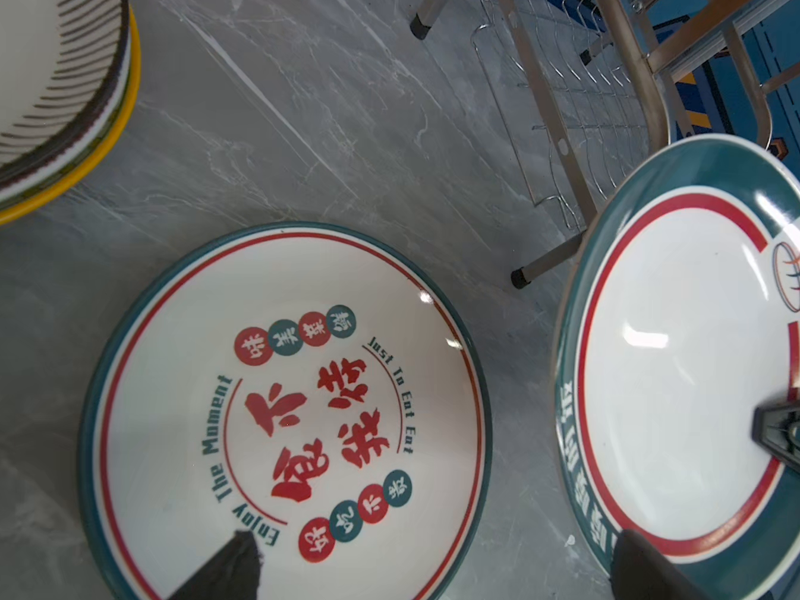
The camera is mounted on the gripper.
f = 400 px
Query: In the left-right direction, how far is the plate @ [288, 400] from the fingers? Roughly is fine. Answer in a sentence.
Result: The lateral shift required before the jaws line up with the plate @ [288, 400] is 8 centimetres to the left.
Query: By how much should the gripper move forward to bring its tips level with the plate @ [288, 400]? Roughly is fine. Answer in a sentence.
Result: Along the gripper's pointing direction, the plate @ [288, 400] lies ahead of the fingertips by 10 centimetres.
